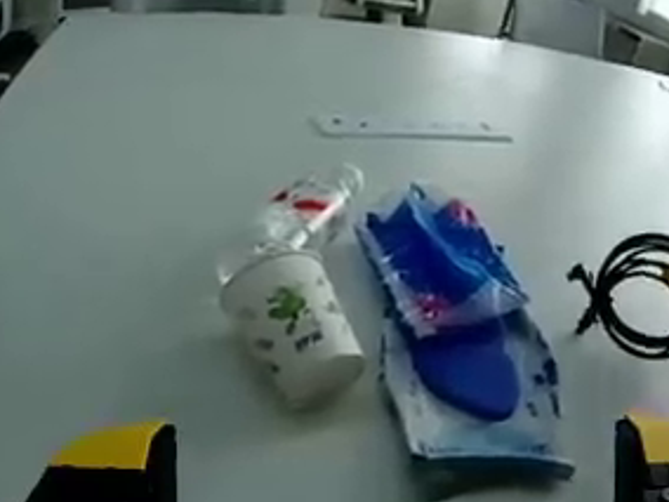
- Do you know how wide the white paper cup is, in cm?
- 5.9 centimeters
- What's the distance from my viewpoint to the white paper cup, in cm?
- 27.8 centimeters
- What's the span of the white paper cup along its longest direction, in cm?
- 9.1 centimeters
